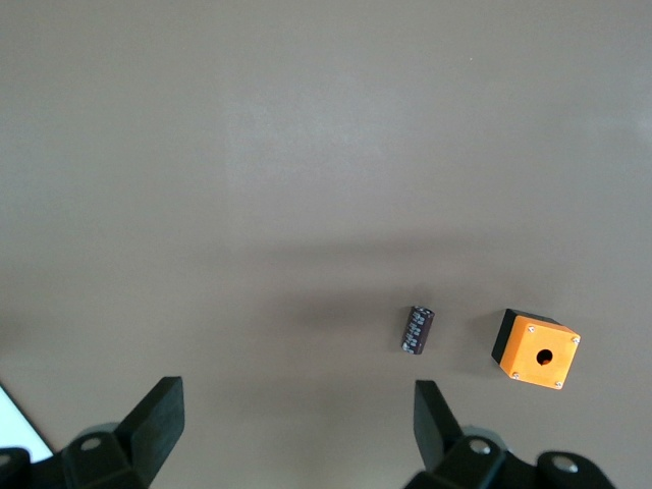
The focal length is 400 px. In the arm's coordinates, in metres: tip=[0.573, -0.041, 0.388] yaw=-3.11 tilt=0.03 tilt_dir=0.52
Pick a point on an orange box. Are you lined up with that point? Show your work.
Orange box: at (536, 350)
Where the gripper would land: (326, 252)
Gap right in the picture ≈ 0.269 m
Gap up in the picture ≈ -0.122 m
Picture right, in the arm's axes = (cos(yaw), sin(yaw)) = (cos(-3.11), sin(-3.11)) = (-1.000, -0.032)
Picture up, in the arm's axes = (-sin(yaw), cos(yaw)) = (0.032, -1.000)
Move = gap right × picture right + gap up × picture up = 0.269 × (-1.000, -0.032) + (-0.122) × (0.032, -1.000) = (-0.273, 0.113) m
Goal = tip + move = (0.573, -0.041) + (-0.273, 0.113) = (0.300, 0.072) m
Length of the move = √((-0.273)² + 0.113²) = 0.295 m
Lined up (within 0.02 m)? 0.295 ≥ 0.02, so no
